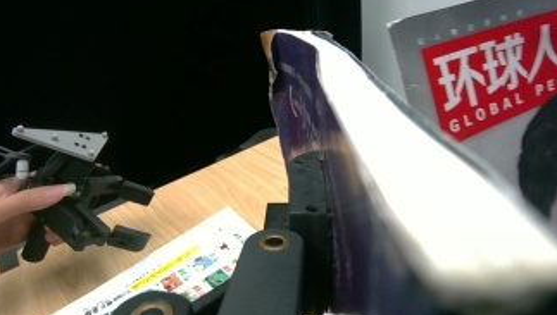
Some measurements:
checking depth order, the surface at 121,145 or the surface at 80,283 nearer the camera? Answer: surface at 80,283
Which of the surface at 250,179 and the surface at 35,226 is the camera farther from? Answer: surface at 250,179
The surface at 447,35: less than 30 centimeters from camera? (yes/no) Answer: yes
